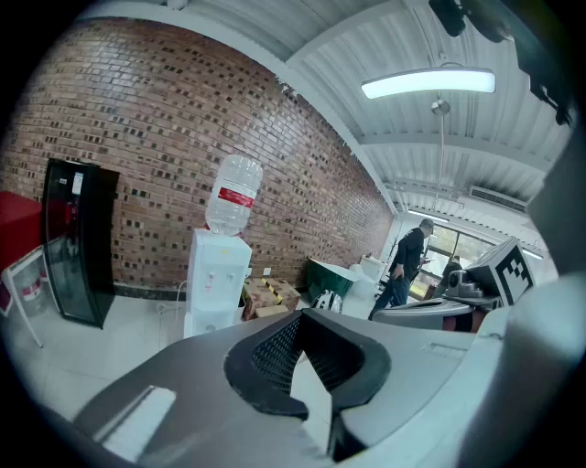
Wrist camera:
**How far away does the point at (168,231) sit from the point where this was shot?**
84.8 centimetres.

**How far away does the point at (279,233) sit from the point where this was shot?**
150.9 centimetres.

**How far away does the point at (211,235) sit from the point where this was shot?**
65.4 centimetres.

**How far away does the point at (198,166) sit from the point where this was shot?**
85.3 centimetres.

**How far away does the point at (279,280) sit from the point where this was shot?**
162.2 centimetres.

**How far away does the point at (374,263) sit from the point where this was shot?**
302.8 centimetres.

